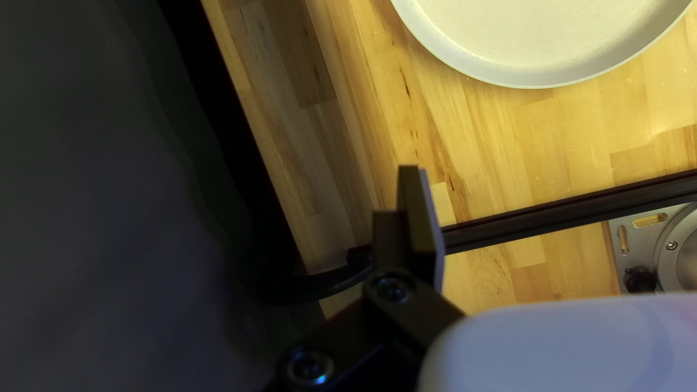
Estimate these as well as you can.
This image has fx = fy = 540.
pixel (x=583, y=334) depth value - 7.3 cm.
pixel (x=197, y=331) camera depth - 51.9 cm.
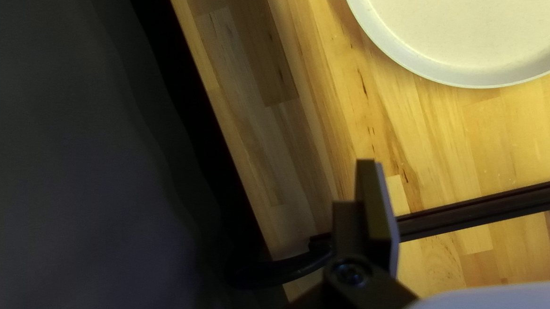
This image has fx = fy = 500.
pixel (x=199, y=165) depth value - 66.3 cm.
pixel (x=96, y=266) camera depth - 44.3 cm.
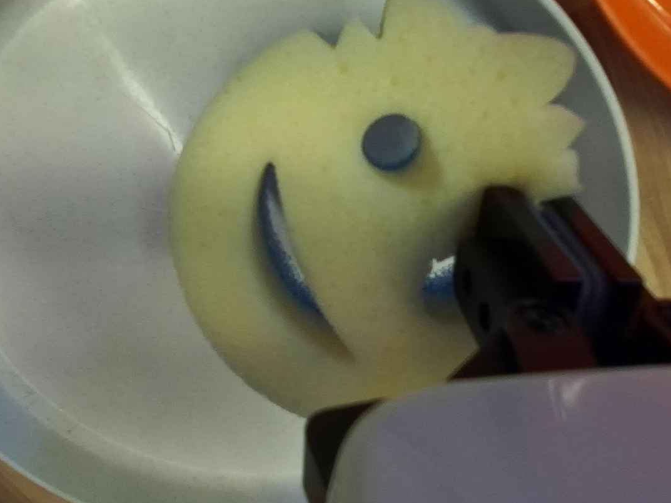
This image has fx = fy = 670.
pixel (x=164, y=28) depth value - 20.1 cm.
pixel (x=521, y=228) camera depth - 13.7 cm.
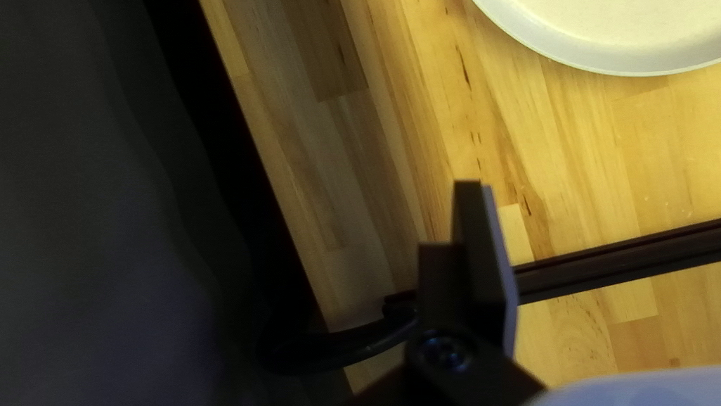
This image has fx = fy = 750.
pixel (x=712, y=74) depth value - 43.4 cm.
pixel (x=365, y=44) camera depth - 45.8 cm.
